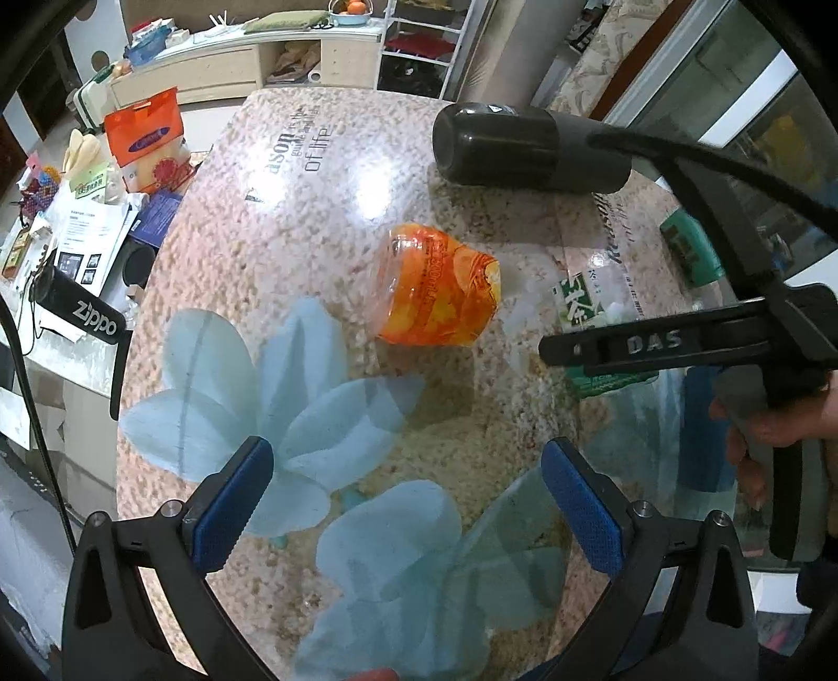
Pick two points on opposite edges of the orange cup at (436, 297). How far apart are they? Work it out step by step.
Actual size ≈ 5.7 cm
Edge pixels: (429, 346), (446, 234)
Size in the image = √((446 − 429)² + (346 − 234)²) = 113 px
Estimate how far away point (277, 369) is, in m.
0.181
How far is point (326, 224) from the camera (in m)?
0.211
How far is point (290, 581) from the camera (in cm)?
14.7
